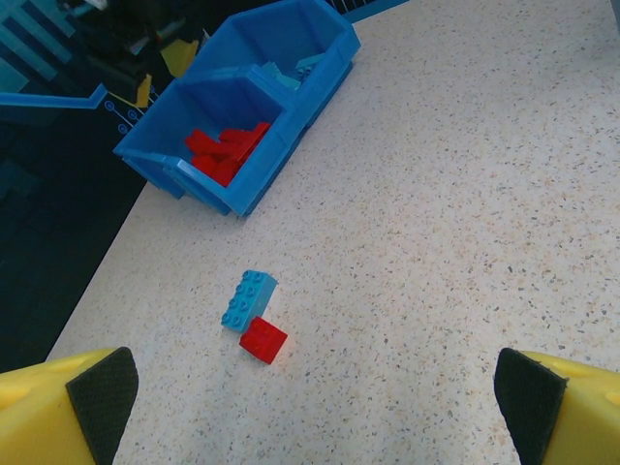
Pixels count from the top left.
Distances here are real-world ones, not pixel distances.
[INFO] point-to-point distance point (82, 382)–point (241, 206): 38.7 cm
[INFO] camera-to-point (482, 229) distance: 31.6 cm
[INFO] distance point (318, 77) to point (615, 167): 34.3 cm
